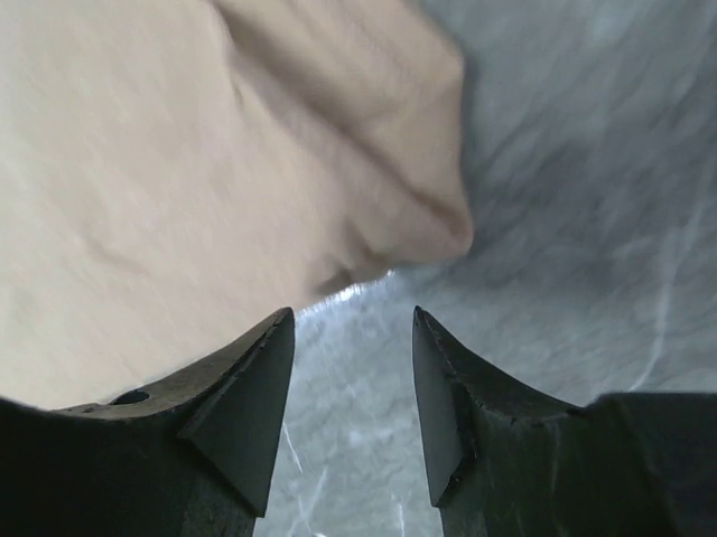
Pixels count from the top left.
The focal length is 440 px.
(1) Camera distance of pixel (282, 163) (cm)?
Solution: 15.9 centimetres
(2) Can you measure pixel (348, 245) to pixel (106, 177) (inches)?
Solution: 4.1 inches
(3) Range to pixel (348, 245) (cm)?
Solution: 16.6 centimetres
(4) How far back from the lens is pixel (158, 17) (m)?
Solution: 0.148 metres
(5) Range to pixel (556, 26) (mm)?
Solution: 125 millimetres
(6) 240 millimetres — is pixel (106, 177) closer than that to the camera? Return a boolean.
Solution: True
